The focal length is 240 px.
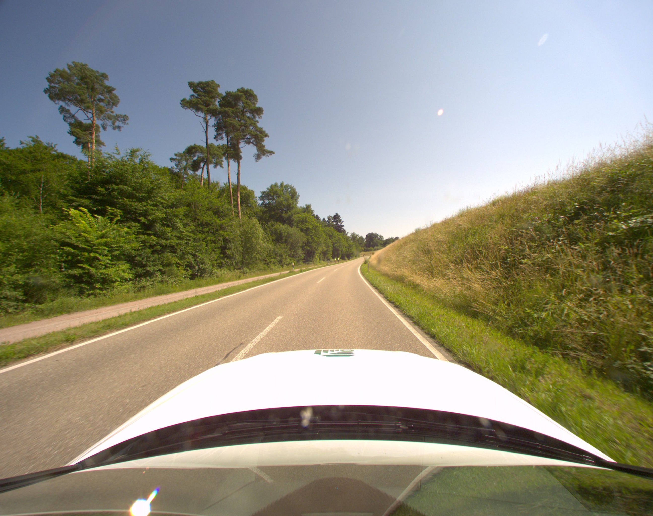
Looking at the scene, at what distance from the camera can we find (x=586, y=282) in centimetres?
478

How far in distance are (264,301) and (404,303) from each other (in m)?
4.71

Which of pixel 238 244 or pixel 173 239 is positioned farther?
pixel 238 244

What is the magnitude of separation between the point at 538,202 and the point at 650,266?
6.20m

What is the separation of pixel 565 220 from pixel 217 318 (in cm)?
1024

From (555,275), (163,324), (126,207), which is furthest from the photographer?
(126,207)

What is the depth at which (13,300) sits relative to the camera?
33.1ft

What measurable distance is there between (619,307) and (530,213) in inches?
222

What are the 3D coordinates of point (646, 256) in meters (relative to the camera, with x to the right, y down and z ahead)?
(5.88, 0.01, 4.56)

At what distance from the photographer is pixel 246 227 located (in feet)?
103

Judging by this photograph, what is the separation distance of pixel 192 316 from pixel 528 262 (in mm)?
9161

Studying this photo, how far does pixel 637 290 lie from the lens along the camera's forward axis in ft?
13.4

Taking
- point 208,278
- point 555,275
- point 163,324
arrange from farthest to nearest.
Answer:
point 208,278 > point 163,324 > point 555,275

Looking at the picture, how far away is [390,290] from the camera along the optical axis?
966 cm

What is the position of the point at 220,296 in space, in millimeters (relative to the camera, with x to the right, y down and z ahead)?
(-4418, 1561, 9720)

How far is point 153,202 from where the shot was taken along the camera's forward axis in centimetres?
1824

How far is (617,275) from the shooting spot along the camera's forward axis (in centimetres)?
446

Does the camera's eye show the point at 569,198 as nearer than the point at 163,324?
No

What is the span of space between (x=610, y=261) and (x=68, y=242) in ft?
68.8

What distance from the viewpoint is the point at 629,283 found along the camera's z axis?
13.5 feet

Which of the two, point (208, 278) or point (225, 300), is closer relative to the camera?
point (225, 300)

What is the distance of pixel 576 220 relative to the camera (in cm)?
668

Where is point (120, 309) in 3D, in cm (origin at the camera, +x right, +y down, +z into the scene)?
(-903, 224, 1048)
